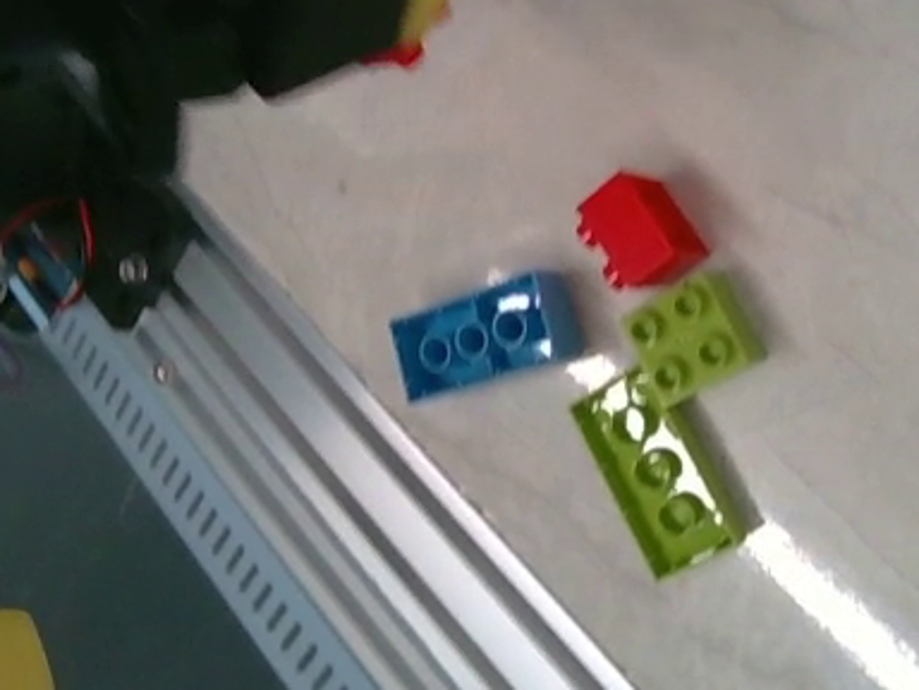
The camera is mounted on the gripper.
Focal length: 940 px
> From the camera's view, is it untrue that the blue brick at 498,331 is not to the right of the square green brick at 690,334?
no
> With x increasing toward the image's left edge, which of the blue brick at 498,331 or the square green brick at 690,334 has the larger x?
the blue brick
